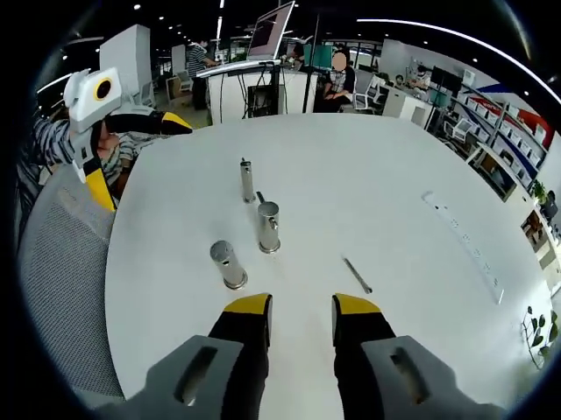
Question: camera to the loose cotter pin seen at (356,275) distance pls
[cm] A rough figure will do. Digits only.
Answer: 20

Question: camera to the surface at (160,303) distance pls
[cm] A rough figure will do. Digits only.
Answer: 15

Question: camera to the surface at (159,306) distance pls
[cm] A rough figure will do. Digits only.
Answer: 15

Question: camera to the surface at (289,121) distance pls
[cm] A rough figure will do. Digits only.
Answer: 48

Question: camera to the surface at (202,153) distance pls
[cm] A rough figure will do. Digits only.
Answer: 35

